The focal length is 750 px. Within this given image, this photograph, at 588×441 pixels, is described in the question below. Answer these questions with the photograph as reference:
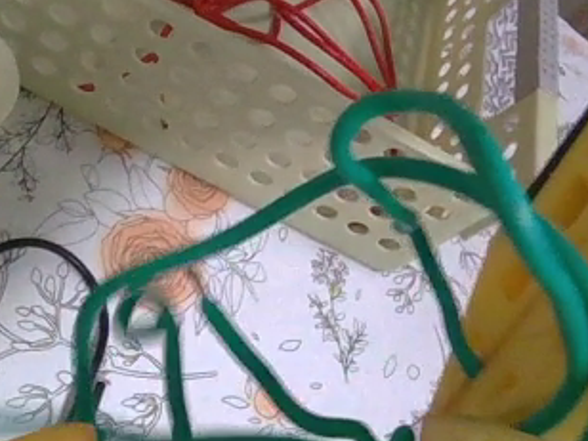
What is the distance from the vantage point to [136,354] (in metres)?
0.25

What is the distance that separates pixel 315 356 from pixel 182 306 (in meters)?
0.06

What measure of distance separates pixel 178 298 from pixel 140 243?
2.5cm

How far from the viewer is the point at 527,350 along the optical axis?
0.10 meters

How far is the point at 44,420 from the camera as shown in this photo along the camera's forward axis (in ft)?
0.75

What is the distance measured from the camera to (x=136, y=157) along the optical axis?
0.29 meters

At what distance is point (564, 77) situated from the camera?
466 millimetres

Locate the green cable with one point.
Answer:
(554, 270)

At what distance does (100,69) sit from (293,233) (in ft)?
0.34

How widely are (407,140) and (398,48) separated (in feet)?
0.54

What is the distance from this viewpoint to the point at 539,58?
309 mm

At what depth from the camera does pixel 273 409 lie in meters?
0.27

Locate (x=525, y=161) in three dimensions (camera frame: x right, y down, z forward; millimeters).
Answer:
(85, -22, 278)

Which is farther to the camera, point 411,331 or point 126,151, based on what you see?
point 411,331

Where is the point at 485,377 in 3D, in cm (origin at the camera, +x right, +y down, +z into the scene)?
(2.6, 2.1, 10.3)

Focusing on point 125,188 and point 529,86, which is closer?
point 125,188

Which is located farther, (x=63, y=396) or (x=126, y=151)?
(x=126, y=151)

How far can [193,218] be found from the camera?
0.29 meters
